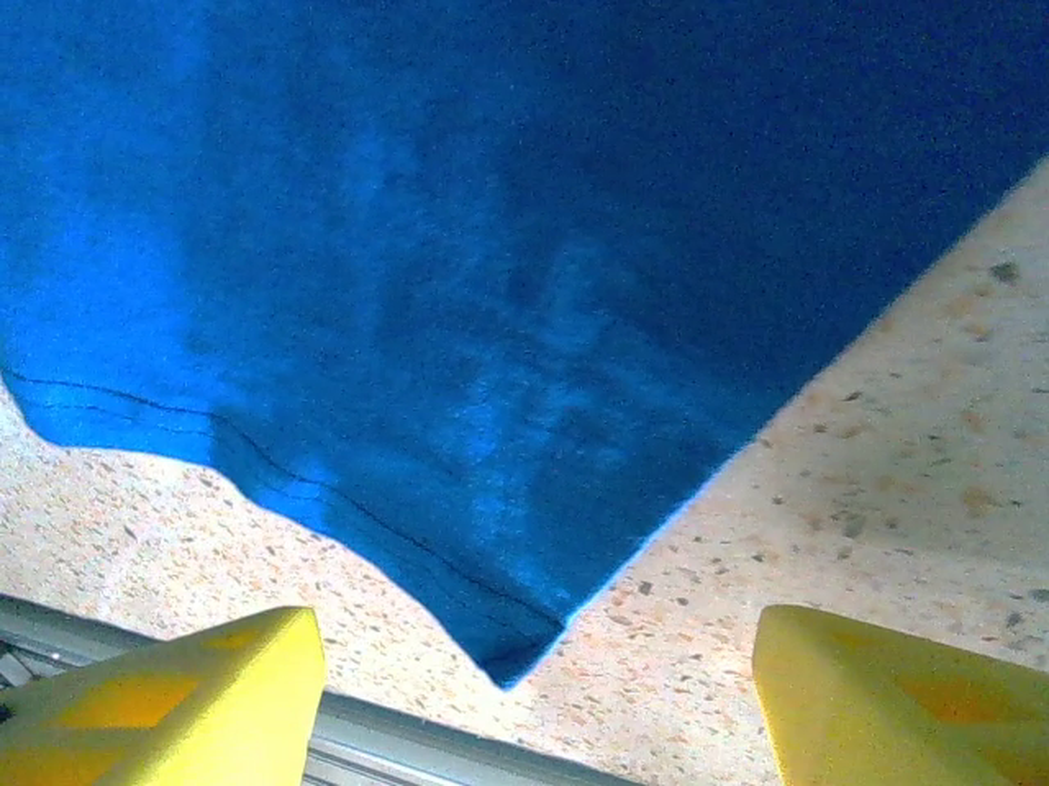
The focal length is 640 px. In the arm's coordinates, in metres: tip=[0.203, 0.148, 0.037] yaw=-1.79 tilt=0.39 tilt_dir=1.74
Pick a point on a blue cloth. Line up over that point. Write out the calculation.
Blue cloth: pixel (464, 274)
Spot straight below the gripper: (589, 513)
Gap right in the image ≈ -0.022 m
Gap up in the image ≈ 0.042 m
Image right, in the arm's axes = (cos(yaw), sin(yaw)) = (cos(-1.79), sin(-1.79)) = (-0.217, -0.976)
Image up, in the arm's axes = (-sin(yaw), cos(yaw)) = (0.976, -0.217)
Move = gap right · image right + gap up · image up = -0.022 · (-0.217, -0.976) + 0.042 · (0.976, -0.217) = (0.046, 0.012) m
Target = tip + move = (0.203, 0.148) + (0.046, 0.012) = (0.249, 0.160) m
Length of the move = √(0.046² + 0.012²) = 0.048 m
Lined up to begin with (within 0.02 m)? 0.048 ≥ 0.02, so no
